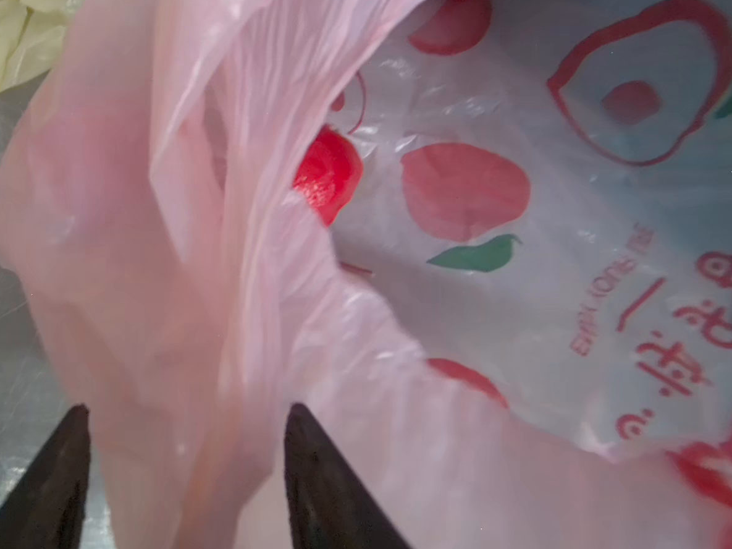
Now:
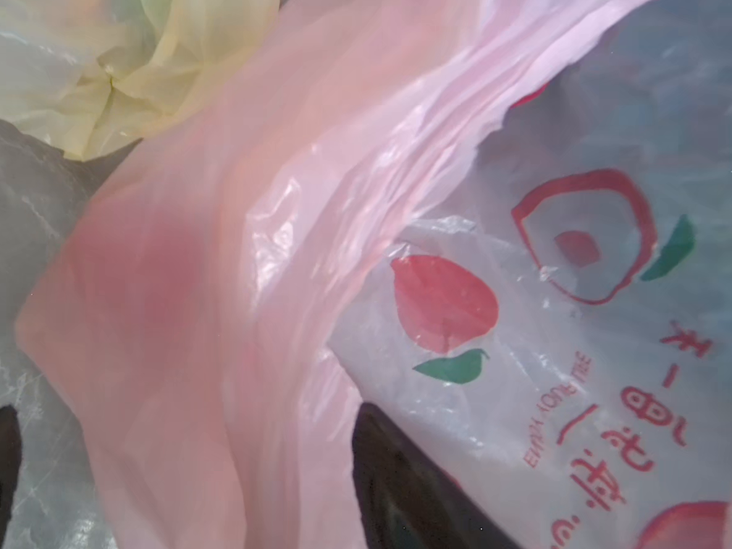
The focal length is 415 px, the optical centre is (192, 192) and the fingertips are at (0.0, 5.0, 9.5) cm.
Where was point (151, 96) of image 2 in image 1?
[60, 6]
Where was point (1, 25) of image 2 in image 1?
out of view
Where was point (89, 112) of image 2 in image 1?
[0, 38]
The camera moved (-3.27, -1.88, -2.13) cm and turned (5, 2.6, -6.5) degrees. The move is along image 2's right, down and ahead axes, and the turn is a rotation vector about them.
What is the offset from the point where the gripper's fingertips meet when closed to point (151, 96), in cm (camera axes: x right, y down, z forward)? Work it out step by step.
In image 1: (60, 6)
Lens distortion: small
Corrected for the turn = (60, 6) rotated by (-5, -2.6, 6.5) degrees = (64, 31)
Disparity in x = 64 − 151 = -87 px
Pixels from centre = 64 − 192 = -128 px
Depth = (focal length × move right − pixels from centre × move ahead) ÷ disparity = (415 × (-3.27) − (-128) × (-2.13)) ÷ (-87) = (-1357.05 − 272.64) ÷ (-87) = -1629.69 ÷ (-87) = 18.7 cm
Right of the camera ≈ -1.9 cm
Down from the camera ≈ -4.1 cm
Offset = (right, down, depth) − fingertips = (-1.9, -4.1, 18.7) − (0.0, 5.0, 9.5) = (-1.9, -9.1, 9.2) cm
Between the fingers? no
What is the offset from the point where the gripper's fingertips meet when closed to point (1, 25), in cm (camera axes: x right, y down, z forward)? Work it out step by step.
In image 1: out of view, so can't triangulate
Depth by eye ≈ 14.9 cm
Right of the camera ≈ -6.8 cm
Down from the camera ≈ -5.6 cm
Offset = (right, down, depth) − fingertips = (-6.8, -5.6, 14.9) − (0.0, 5.0, 9.5) = (-6.8, -10.6, 5.4) cm
Between the fingers? no
